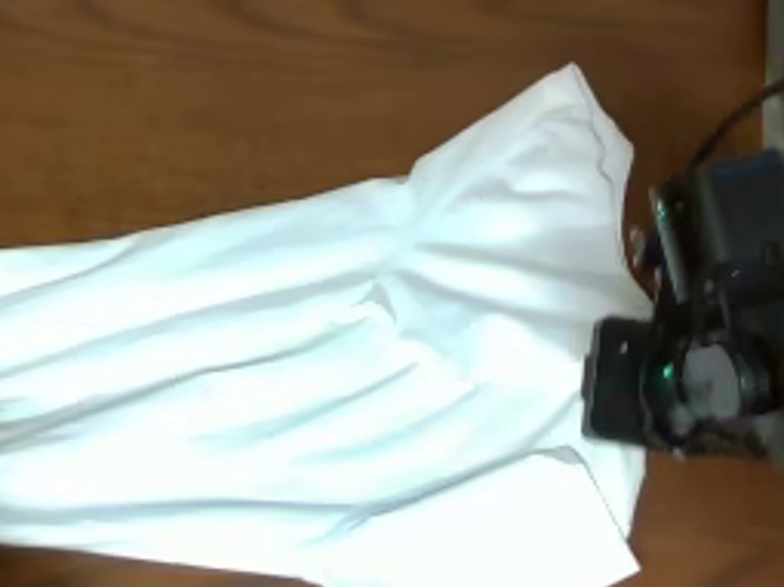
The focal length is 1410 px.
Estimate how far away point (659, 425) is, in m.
0.73
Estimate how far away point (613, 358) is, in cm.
74.1
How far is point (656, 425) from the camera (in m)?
0.74
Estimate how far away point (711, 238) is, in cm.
64.4
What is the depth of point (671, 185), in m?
0.66
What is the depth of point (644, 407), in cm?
73.7
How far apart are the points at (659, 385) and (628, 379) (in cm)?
2.9
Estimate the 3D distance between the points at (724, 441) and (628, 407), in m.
0.06
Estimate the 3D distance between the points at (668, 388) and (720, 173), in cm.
12.2
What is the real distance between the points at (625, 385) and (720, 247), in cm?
12.3
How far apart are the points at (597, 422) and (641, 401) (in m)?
0.03
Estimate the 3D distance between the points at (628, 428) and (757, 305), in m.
0.17
